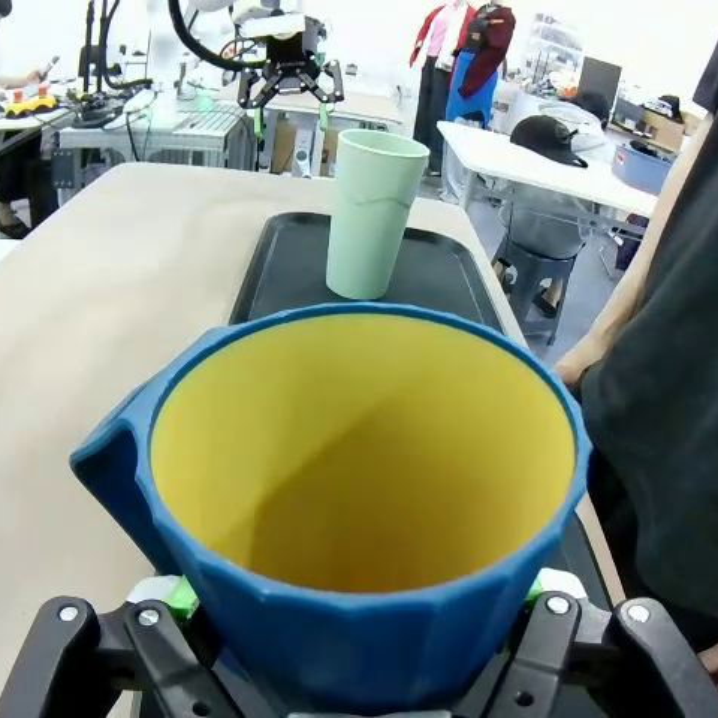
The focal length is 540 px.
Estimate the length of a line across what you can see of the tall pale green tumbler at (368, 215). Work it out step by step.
True size ~ 7.3 cm
Edge pixels: (333, 212), (408, 219)
Size in the image = sqrt((408 - 333)**2 + (219 - 212)**2) = 75 px
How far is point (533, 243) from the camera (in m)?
2.085
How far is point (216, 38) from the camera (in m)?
2.058
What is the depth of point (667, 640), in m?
0.078
